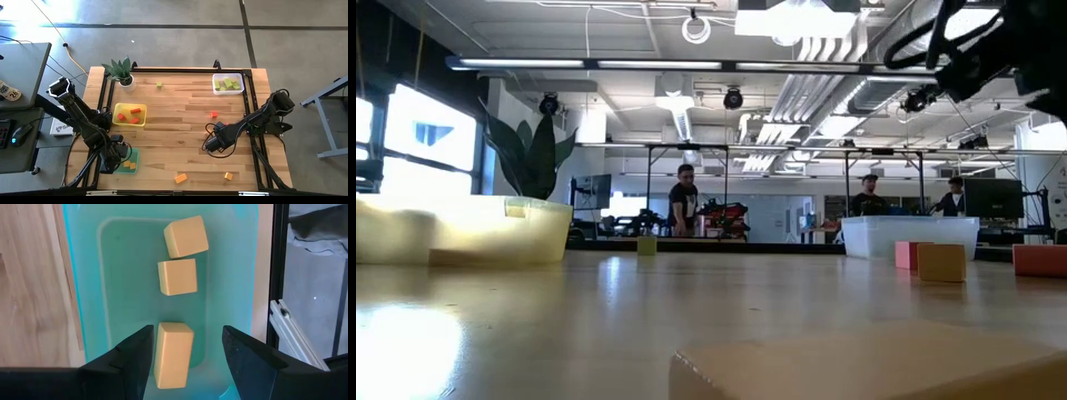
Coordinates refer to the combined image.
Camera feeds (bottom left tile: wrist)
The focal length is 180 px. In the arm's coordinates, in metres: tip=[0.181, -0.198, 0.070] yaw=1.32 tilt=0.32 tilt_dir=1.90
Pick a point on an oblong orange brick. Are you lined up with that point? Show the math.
Oblong orange brick: pixel (173, 354)
Spot straight below the gripper: (163, 307)
Offset right in the image: about 0.001 m
Offset up in the image: about -0.038 m
Image right, in the arm's axes = (cos(yaw), sin(yaw)) = (cos(1.32), sin(1.32)) = (0.248, 0.969)
Image up, in the arm's axes = (-sin(yaw), cos(yaw)) = (-0.969, 0.248)
Move = offset right * image right + offset up * image up = 0.001 * (0.248, 0.969) + (-0.038) * (-0.969, 0.248) = (0.037, -0.008) m
Target = tip + move = (0.181, -0.198) + (0.037, -0.008) = (0.218, -0.206) m
Distance to move = sqrt(0.037^2 + (-0.008)^2) = 0.038 m
Lined up (within 0.02 m)? 0.038 >= 0.02, so no
